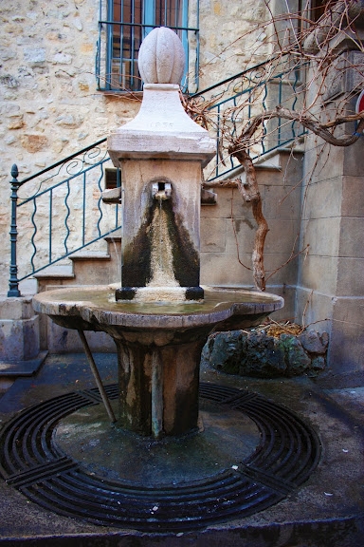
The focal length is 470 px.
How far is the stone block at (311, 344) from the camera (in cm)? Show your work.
Edges: (298, 338), (328, 338)
True size ≈ 28.5 cm
Apparent size = 328 - 298 = 30 px
Distance from the camera = focal length · true size / apparent size = 470 · 28.5 / 30 = 446.5 cm
